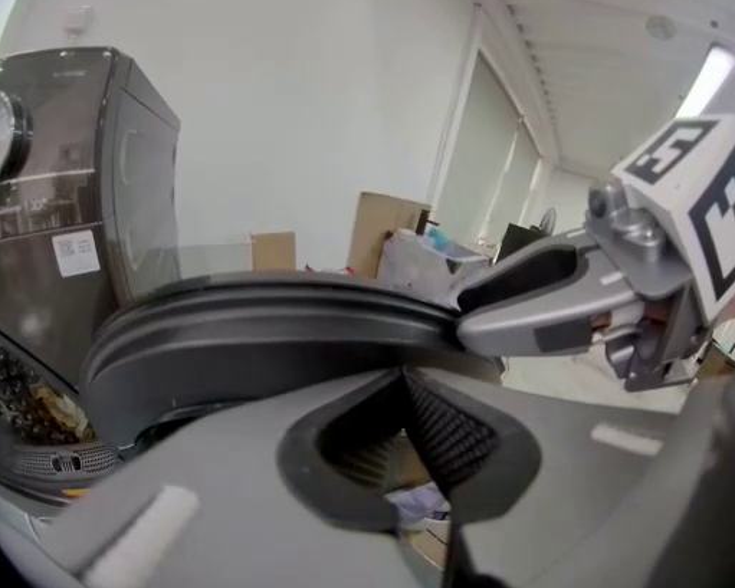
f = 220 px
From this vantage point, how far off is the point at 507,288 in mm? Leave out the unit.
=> 151
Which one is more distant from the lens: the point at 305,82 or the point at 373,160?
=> point at 373,160
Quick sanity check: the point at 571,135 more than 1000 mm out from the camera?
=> Yes.
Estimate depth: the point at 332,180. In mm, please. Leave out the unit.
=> 931
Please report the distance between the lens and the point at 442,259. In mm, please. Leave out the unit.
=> 992
